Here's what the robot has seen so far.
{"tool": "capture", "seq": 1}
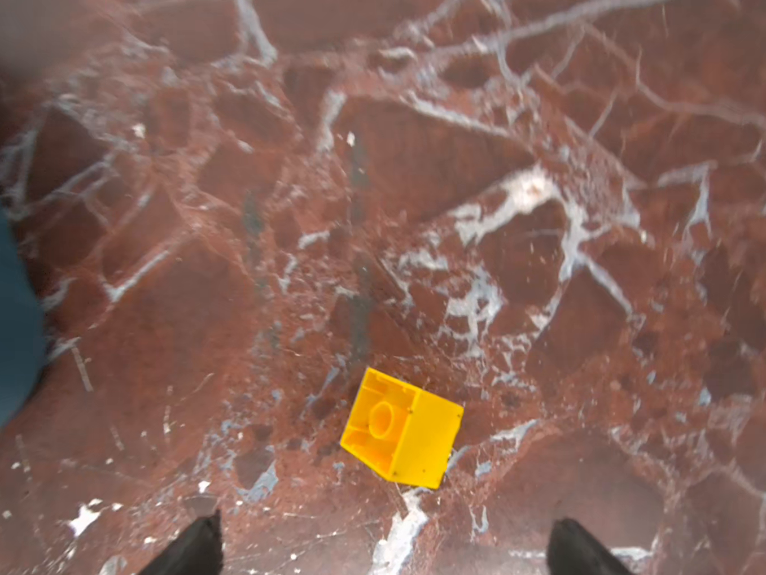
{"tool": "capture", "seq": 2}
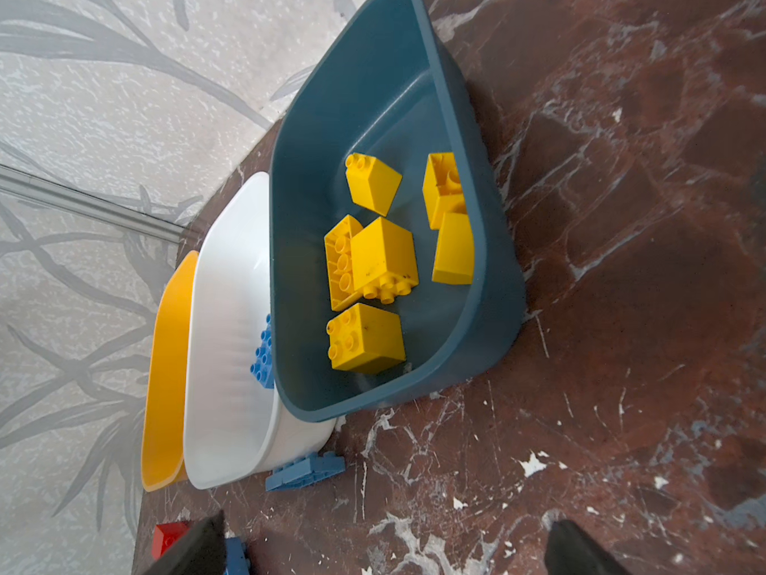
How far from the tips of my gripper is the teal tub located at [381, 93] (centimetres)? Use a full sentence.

From the end effector fingertips to the teal tub located at [381, 93] it is 30.1 cm.

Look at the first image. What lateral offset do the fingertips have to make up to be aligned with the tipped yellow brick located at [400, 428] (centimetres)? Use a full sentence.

Compared with the fingertips, the tipped yellow brick located at [400, 428] sits off to the side by 0.9 cm to the right.

